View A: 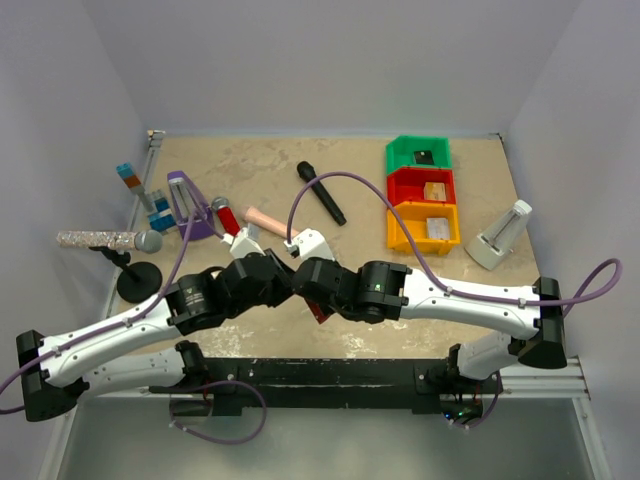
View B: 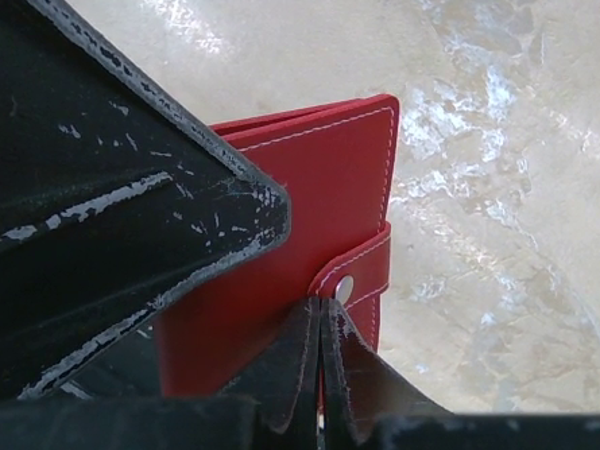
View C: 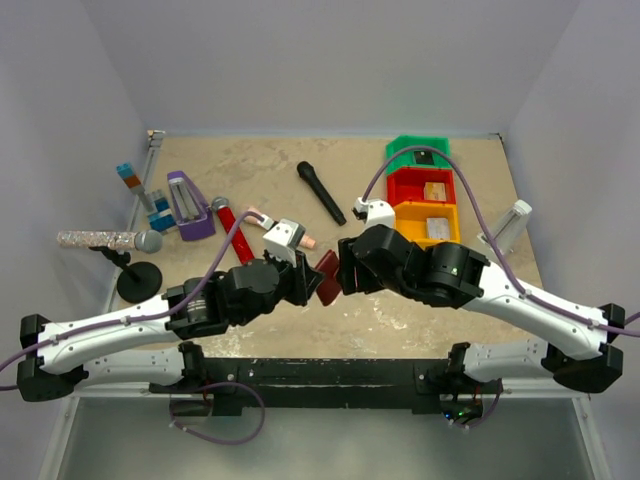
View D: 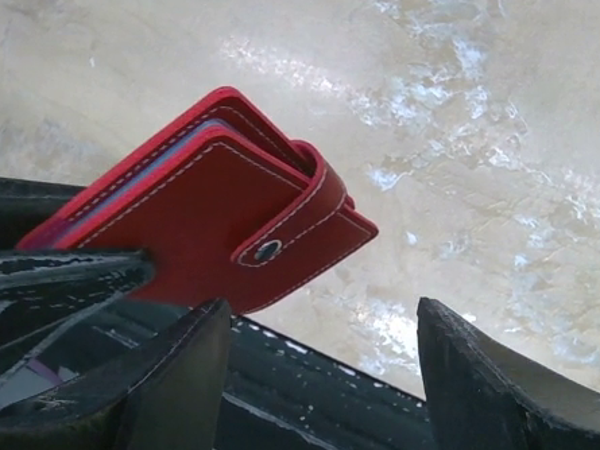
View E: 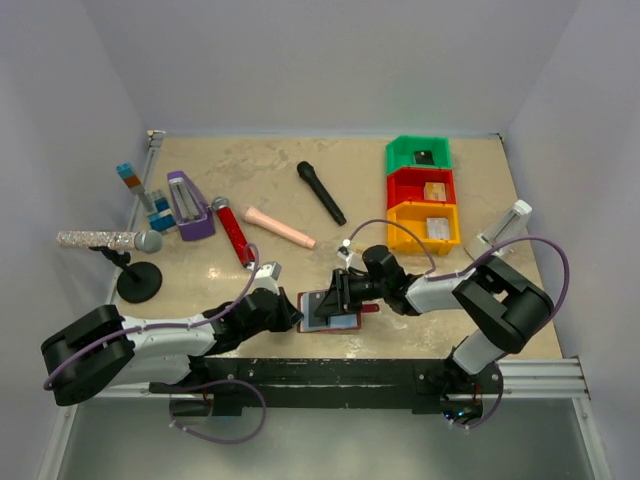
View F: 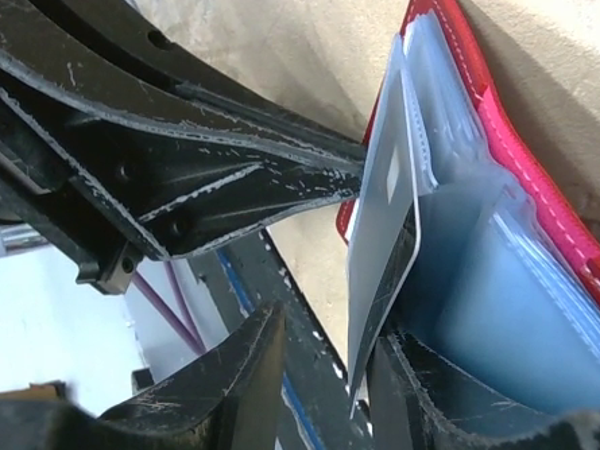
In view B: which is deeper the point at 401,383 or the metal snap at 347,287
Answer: the metal snap at 347,287
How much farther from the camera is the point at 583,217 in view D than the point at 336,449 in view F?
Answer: 8.4 cm
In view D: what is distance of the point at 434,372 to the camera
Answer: 12.5 cm
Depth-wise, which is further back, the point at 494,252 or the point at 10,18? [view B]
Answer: the point at 494,252
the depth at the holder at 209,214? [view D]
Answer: 14.9 cm
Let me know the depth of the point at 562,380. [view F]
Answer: 9.2 cm
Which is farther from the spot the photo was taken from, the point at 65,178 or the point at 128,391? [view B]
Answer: the point at 128,391
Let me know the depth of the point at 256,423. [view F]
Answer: 9.6 cm
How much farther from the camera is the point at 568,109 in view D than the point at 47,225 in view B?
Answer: 26.4 cm
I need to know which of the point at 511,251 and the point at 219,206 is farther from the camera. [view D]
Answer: the point at 511,251
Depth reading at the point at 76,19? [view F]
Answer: 15.8 cm
